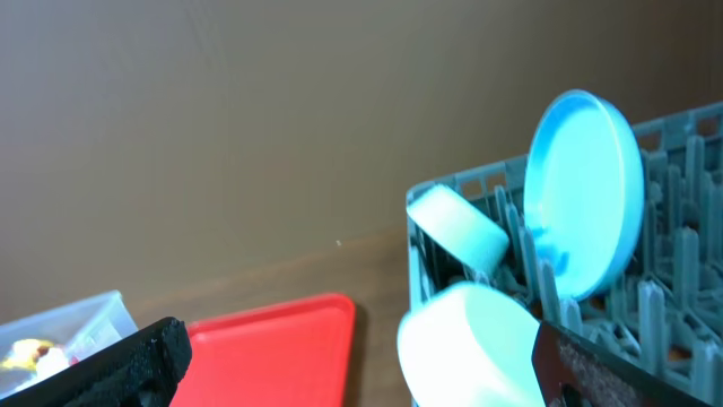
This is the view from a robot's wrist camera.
<question>At what distance from the camera does the grey rack at 678,284 appear? Use a full sentence.</question>
<answer>The grey rack at 678,284 lies at roughly 295mm from the camera.</answer>
<question>What distance separates the surface at 96,175 from the camera? Use a full sentence.</question>
<answer>Seen from the camera, the surface at 96,175 lies at a depth of 620mm.</answer>
<question>I'm wondering how far the upright blue plate at 582,192 is from the grey rack at 678,284. Use a full sentence.</question>
<answer>The real-world distance between the grey rack at 678,284 and the upright blue plate at 582,192 is approximately 103mm.</answer>
<question>Less than 500mm from the camera: is that where the upright blue plate at 582,192 is?</question>
<answer>Yes</answer>
<question>Is distance camera to the surface at 423,144 smaller than 1000mm?</question>
<answer>Yes</answer>
